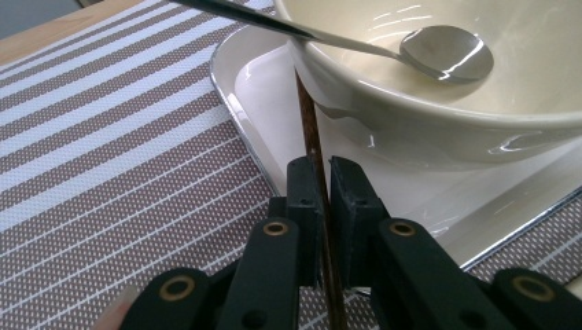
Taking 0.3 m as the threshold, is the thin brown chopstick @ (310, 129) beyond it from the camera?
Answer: Nope
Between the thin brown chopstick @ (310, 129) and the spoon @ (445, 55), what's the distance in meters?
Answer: 0.075 m
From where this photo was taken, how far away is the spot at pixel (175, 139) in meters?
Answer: 0.153 m
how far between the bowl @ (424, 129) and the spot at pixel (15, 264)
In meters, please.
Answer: 0.173 m
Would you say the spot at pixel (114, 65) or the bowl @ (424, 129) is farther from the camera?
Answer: The spot at pixel (114, 65)
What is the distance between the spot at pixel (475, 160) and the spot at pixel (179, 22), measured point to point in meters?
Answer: 0.193 m
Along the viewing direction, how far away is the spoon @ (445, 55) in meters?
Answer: 0.137 m
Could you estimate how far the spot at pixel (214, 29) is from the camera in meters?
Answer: 0.190 m
